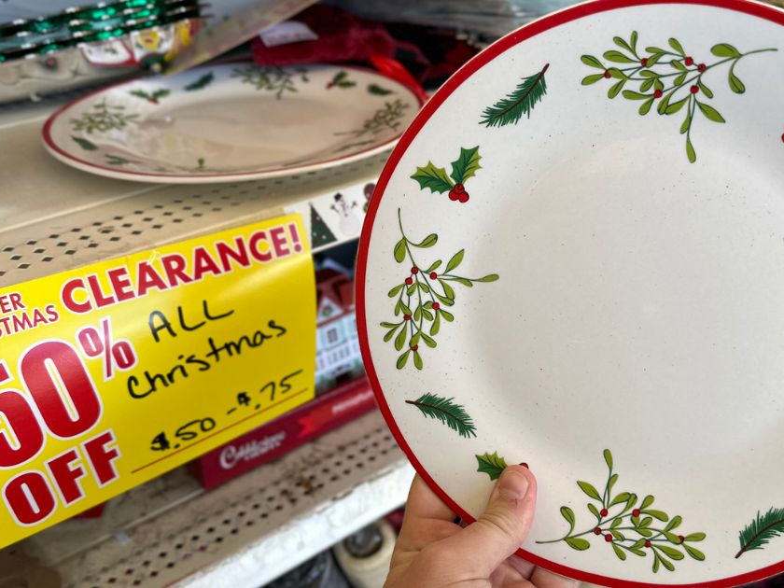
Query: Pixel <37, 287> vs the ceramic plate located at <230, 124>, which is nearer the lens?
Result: pixel <37, 287>
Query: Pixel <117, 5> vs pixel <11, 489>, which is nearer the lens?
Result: pixel <11, 489>
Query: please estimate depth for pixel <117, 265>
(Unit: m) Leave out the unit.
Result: 0.522
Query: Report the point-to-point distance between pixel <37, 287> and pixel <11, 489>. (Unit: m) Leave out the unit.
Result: 0.113
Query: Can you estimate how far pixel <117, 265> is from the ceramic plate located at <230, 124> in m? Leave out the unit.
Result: 0.181
